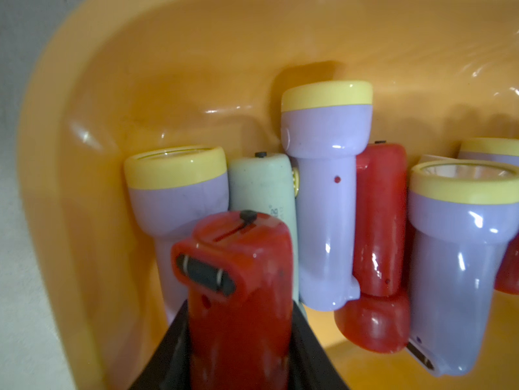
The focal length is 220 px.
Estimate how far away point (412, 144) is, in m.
0.155
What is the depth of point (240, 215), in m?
0.082
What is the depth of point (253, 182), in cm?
10.3
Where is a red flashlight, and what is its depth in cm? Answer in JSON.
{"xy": [373, 321], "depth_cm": 13.3}
